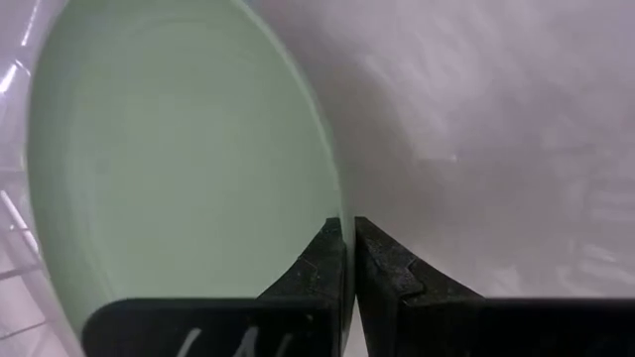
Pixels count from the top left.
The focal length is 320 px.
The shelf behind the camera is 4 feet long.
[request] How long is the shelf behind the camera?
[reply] 4 feet
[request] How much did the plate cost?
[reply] Can't tell from the photo
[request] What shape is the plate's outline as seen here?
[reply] Oval
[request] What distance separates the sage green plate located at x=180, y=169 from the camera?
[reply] Approximately 16.5cm.
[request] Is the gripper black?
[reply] Yes
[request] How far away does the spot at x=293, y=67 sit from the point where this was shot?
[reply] Its depth is about 13.5cm.
